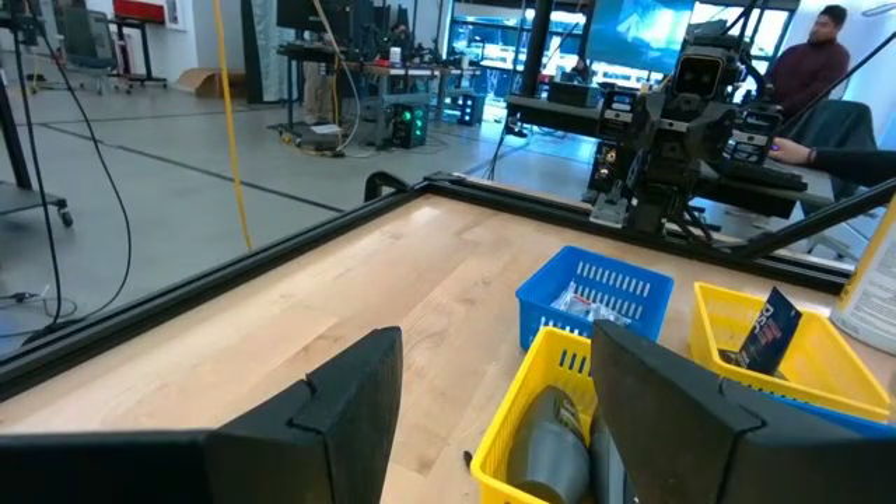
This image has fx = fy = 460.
Before grasping the yellow basket at <822, 373>, what lateral and vertical alignment move is needed? -> Right: 30 cm; down: 16 cm
Estimate how much forward motion is left before the fingertips draw level with the yellow basket at <822, 373>. -> Approximately 22 cm
